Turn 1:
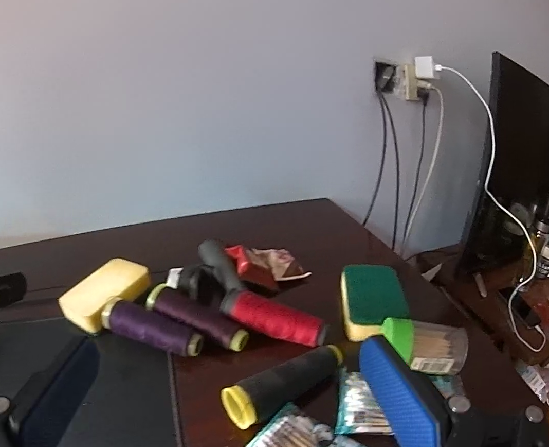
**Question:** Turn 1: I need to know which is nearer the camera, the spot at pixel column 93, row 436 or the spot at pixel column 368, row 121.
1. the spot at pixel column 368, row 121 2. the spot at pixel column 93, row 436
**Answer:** 2.

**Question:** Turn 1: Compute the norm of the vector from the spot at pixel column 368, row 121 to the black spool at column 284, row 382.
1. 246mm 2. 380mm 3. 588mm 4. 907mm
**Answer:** 3.

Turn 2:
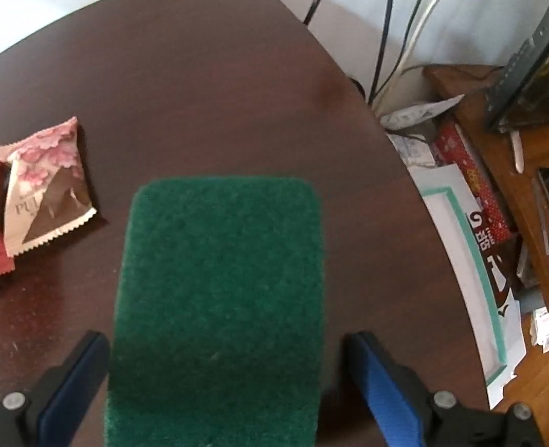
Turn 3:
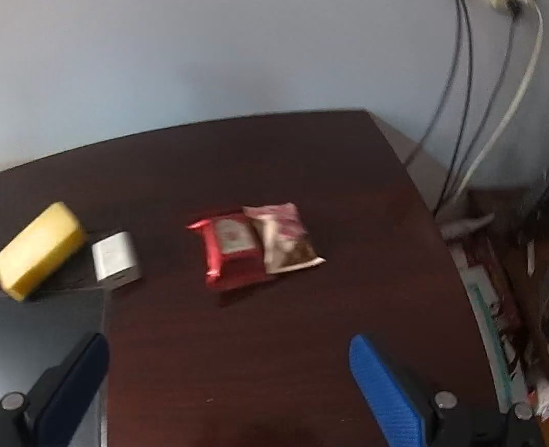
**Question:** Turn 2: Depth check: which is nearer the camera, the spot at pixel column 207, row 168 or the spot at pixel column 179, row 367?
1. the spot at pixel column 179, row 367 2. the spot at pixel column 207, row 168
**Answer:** 1.

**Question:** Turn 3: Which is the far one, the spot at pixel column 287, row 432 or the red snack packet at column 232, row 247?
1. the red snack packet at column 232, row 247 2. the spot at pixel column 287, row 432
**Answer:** 1.

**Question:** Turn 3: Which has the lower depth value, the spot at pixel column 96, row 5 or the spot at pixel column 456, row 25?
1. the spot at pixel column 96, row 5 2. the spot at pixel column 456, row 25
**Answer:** 1.

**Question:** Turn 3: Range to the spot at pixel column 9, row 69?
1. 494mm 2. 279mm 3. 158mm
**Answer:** 2.

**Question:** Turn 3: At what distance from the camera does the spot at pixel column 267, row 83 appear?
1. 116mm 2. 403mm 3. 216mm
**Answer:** 2.

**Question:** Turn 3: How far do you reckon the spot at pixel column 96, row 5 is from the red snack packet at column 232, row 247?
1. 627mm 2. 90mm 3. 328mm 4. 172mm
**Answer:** 3.

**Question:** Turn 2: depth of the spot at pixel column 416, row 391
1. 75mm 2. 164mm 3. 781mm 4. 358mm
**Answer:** 1.

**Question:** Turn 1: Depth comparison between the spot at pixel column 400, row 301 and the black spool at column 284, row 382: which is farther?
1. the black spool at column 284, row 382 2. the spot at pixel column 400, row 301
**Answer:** 2.

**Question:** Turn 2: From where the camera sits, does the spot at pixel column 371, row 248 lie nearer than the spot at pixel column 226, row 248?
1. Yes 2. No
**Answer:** 2.

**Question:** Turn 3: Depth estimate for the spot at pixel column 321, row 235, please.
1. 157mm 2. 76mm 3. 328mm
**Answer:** 3.

